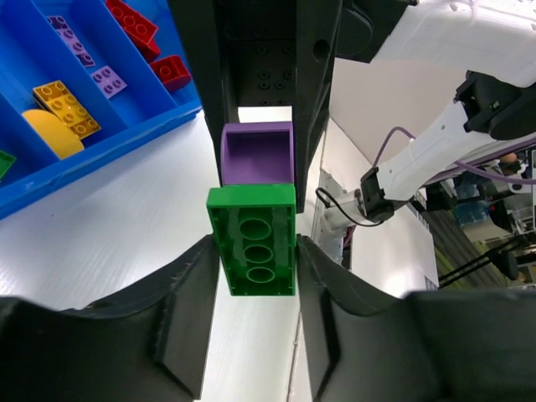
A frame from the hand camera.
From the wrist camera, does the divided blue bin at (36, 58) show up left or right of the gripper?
left
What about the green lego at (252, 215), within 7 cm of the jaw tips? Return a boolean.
true
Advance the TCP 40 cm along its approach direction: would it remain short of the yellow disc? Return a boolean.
false
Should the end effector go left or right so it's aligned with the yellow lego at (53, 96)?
left
